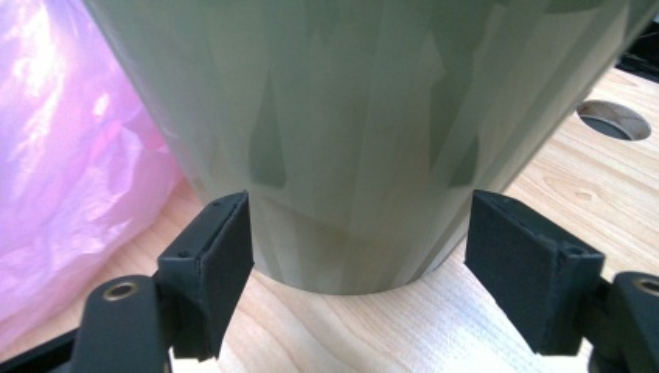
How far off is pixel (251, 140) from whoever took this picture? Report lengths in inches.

3.8

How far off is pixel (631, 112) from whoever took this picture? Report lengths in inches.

10.4

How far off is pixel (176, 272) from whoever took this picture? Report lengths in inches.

2.5

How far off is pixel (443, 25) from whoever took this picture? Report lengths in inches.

2.6

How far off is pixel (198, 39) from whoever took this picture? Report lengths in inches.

3.0

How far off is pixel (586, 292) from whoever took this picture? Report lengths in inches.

2.6

